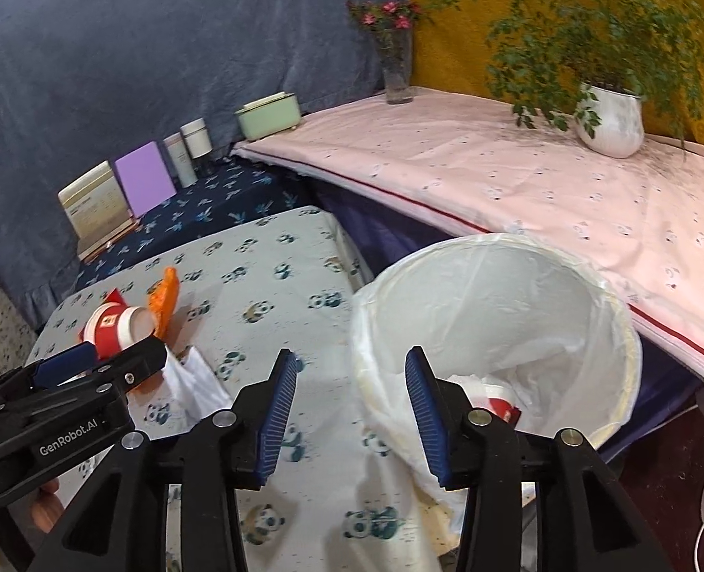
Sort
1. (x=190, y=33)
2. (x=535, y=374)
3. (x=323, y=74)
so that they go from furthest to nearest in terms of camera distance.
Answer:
(x=323, y=74), (x=190, y=33), (x=535, y=374)

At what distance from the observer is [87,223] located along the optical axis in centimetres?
75.7

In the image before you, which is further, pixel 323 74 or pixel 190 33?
pixel 323 74

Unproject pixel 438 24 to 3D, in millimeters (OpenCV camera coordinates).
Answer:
(290, -872, 773)

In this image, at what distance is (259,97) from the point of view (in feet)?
3.074

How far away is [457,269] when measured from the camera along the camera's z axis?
338mm

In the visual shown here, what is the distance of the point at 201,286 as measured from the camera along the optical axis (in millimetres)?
409

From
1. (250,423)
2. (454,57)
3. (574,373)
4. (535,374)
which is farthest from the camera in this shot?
(454,57)

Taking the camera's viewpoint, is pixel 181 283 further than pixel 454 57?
No

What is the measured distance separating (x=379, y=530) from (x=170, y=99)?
45.81 inches

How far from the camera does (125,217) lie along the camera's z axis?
770 mm

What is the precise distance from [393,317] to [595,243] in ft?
0.782

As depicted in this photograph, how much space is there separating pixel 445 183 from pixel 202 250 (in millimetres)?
391

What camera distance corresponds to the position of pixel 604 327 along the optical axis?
219mm

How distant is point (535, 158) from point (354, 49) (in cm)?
89.5

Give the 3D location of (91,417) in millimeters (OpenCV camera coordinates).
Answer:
(-101, 52, 85)

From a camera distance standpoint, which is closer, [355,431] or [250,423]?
[250,423]

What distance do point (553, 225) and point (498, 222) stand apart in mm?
67

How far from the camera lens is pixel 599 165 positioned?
16.09 inches

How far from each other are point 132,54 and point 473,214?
107.3 cm

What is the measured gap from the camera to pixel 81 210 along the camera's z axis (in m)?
0.728

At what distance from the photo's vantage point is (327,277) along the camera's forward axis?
0.371 m

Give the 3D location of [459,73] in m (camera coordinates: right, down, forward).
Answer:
(0.375, -0.736, 0.888)
